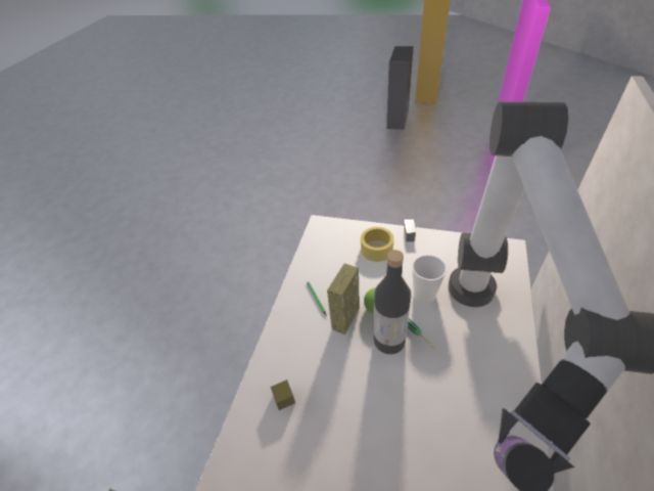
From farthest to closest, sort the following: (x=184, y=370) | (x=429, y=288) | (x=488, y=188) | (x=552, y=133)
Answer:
(x=184, y=370) > (x=429, y=288) > (x=488, y=188) > (x=552, y=133)

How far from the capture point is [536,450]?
518 mm

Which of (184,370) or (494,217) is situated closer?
(494,217)

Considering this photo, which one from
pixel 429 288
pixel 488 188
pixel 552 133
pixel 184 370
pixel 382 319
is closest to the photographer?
pixel 552 133

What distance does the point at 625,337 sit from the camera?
553 mm

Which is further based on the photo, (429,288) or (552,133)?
(429,288)

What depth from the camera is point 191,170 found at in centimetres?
270.4

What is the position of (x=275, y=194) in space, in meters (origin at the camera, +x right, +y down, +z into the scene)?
(-0.318, -0.311, 2.447)

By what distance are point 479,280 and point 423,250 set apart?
223mm

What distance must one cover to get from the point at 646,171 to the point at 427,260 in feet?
1.521

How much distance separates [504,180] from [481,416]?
481 millimetres

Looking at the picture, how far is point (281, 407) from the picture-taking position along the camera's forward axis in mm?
855

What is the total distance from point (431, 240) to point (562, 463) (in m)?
0.703

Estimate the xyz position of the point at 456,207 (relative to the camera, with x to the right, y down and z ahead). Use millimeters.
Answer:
(730, -216, 2246)

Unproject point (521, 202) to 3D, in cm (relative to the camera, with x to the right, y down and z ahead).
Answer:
(109.4, -24.4, 223.5)

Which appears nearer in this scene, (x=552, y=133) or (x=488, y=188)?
(x=552, y=133)

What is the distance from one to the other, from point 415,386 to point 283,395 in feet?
0.947

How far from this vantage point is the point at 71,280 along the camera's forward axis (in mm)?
2070

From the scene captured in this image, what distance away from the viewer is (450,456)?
30.44 inches

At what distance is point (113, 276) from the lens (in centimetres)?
206.8

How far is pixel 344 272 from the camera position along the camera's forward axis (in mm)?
908

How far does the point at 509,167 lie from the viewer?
27.40 inches

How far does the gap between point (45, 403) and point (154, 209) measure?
1.198 meters
